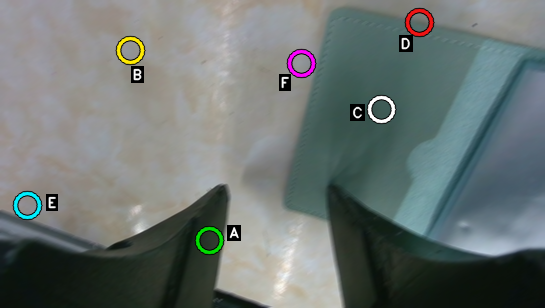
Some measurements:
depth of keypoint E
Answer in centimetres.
23 centimetres
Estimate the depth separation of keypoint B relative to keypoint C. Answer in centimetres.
2 centimetres
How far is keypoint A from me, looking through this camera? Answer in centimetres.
11 centimetres
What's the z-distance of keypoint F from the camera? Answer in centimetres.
13 centimetres
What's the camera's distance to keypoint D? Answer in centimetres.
11 centimetres
